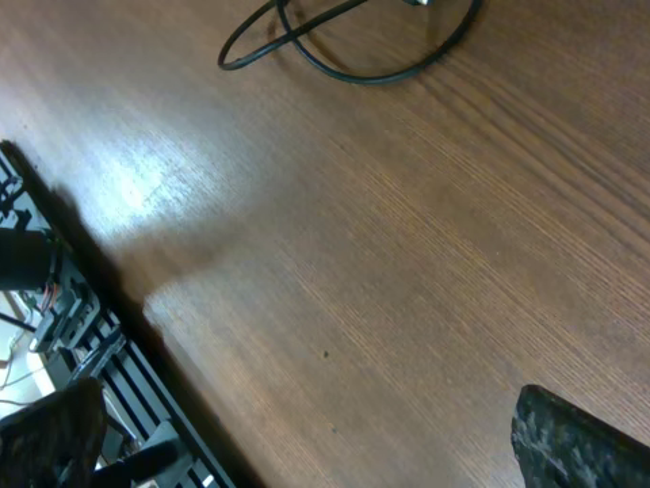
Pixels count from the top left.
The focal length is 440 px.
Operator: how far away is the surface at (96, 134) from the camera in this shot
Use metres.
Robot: It's roughly 0.478 metres from the lens.
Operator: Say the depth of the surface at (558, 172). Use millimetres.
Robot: About 288 millimetres.
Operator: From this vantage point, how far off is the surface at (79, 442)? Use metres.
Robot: I'd estimate 0.083 metres.
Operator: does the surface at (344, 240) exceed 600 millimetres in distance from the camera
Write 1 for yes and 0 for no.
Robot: 0
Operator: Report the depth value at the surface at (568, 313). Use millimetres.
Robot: 280 millimetres, roughly.
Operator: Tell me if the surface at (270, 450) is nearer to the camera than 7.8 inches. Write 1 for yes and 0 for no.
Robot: 0
